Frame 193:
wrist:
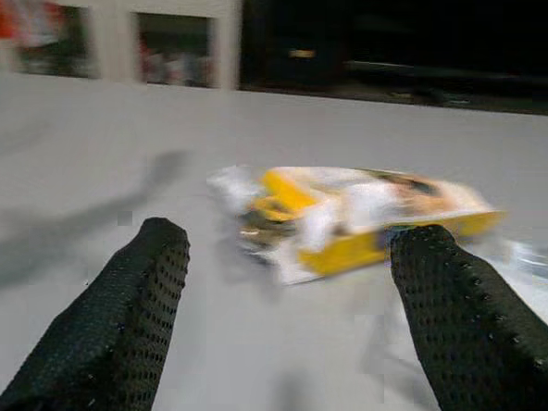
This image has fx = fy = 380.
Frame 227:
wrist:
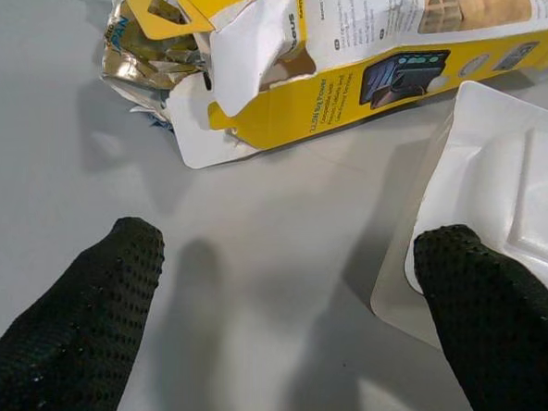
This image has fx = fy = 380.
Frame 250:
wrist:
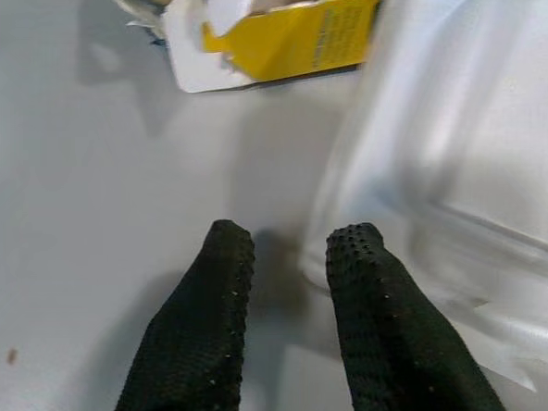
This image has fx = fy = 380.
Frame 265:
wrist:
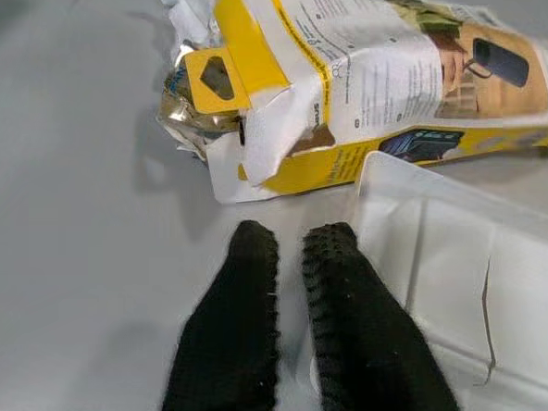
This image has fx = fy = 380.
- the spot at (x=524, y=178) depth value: 20 cm
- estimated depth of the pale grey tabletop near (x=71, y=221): 16 cm
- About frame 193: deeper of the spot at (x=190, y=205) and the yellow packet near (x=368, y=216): the spot at (x=190, y=205)
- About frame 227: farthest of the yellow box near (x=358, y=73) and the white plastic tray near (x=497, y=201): the yellow box
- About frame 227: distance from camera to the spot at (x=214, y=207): 14 cm
